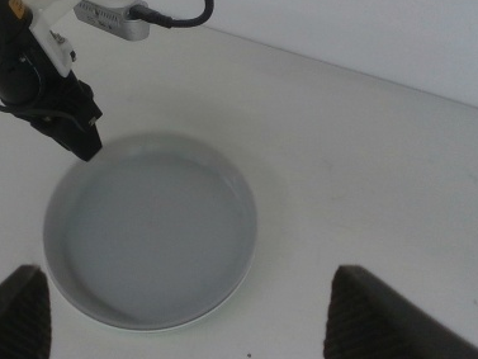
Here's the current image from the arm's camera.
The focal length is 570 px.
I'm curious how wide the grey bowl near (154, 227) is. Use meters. approx. 0.188 m
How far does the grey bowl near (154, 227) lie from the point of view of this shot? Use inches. approx. 20.4 in
